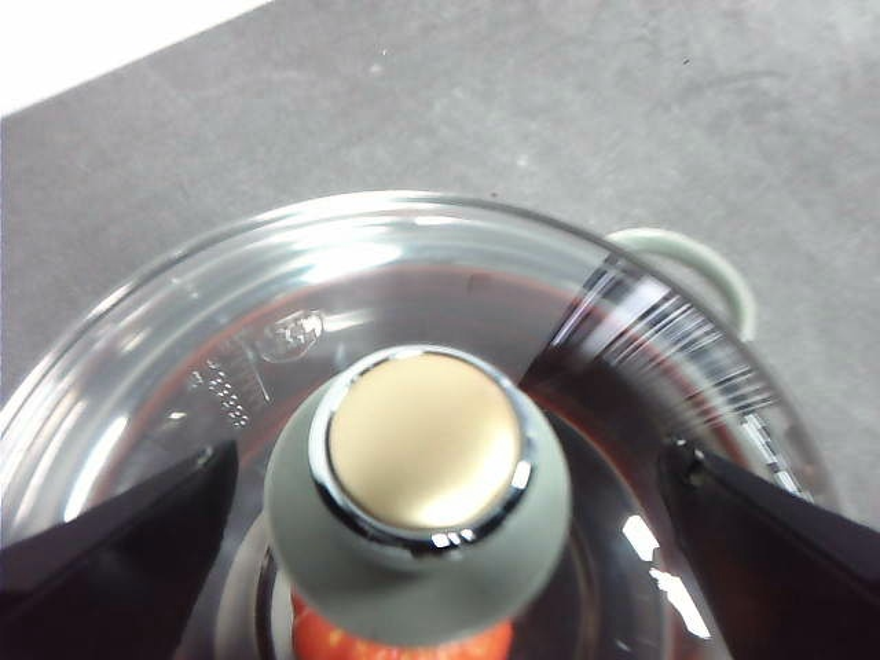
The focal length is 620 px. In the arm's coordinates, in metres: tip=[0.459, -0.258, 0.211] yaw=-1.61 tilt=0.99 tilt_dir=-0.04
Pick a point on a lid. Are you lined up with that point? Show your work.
Lid: pixel (212, 347)
Going straight down, the gripper lands at: (449, 463)
Gap right in the picture ≈ -0.082 m
Gap up in the picture ≈ 0.068 m
Picture right, in the arm's axes = (cos(yaw), sin(yaw)) = (cos(-1.61), sin(-1.61)) = (-0.039, -0.999)
Picture up, in the arm's axes = (-sin(yaw), cos(yaw)) = (0.999, -0.039)
Move = gap right × picture right + gap up × picture up = -0.082 × (-0.039, -0.999) + 0.068 × (0.999, -0.039) = (0.071, 0.079) m
New position = tip + move = (0.459, -0.258) + (0.071, 0.079) = (0.530, -0.179) m
Length of the move = √(0.071² + 0.079²) = 0.106 m
Lined up (within 0.02 m)? 0.106 ≥ 0.02, so no
